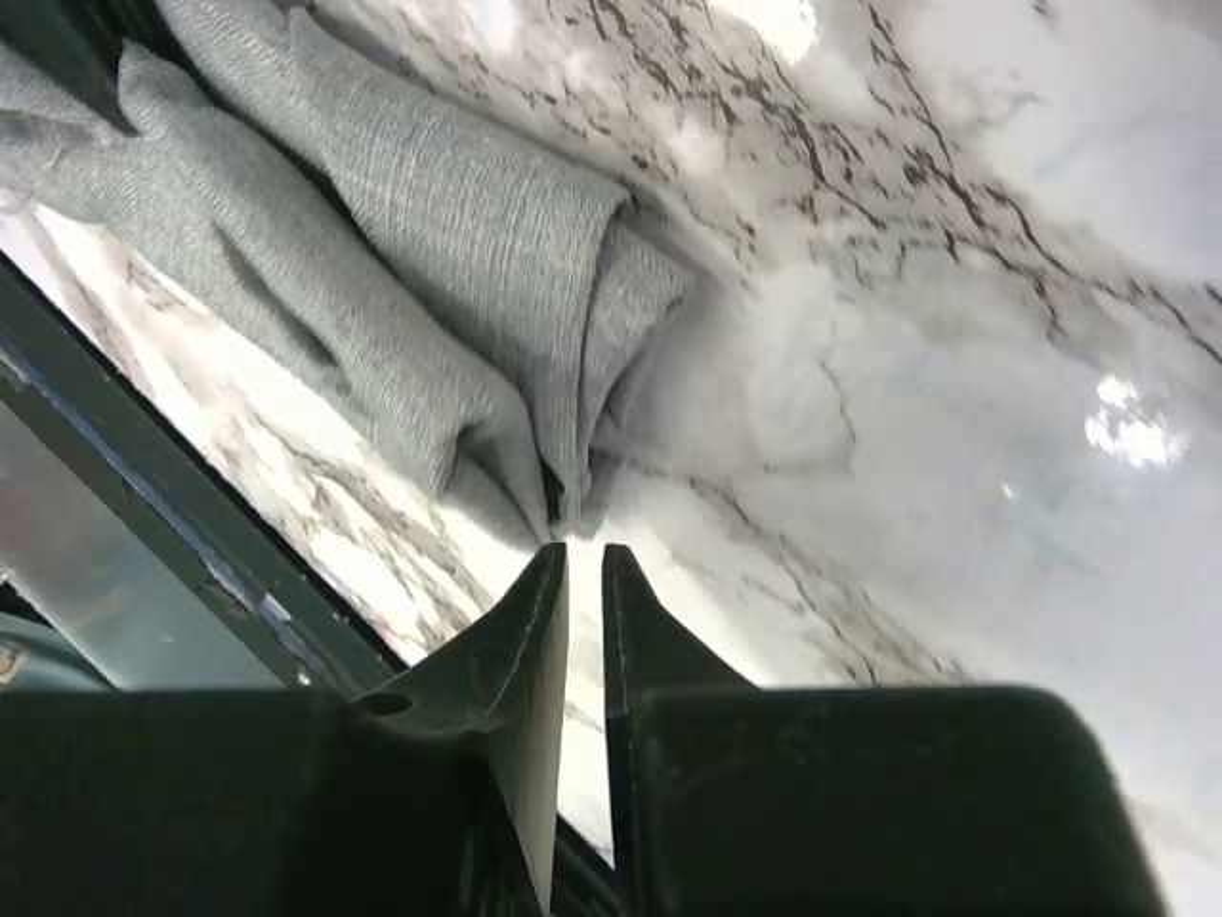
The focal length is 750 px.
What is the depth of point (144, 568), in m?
0.435
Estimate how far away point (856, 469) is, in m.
0.139
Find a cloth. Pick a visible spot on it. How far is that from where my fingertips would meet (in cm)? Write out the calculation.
Where the fingertips would meet: at (585, 561), depth ≈ 14.9 cm
Cloth: at (472, 314), depth ≈ 13.2 cm
Forward = object depth − fingertip depth = 13.2 − 14.9 = -1.7 cm
Right of the fingertips ≈ -1.9 cm
Down from the fingertips ≈ -4.6 cm
Total distance = √(forward² + right² + down²) = √((-1.7)² + (-1.9)² + (-4.6)²) = 5.3 cm
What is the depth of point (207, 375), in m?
0.257
